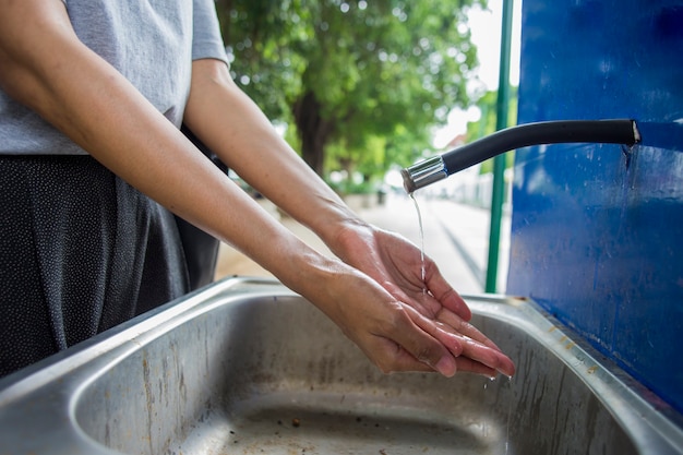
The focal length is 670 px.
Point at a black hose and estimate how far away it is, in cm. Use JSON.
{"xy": [540, 136], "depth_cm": 58.8}
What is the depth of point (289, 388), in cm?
79.7
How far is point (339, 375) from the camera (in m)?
0.80
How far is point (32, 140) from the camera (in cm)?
62.3
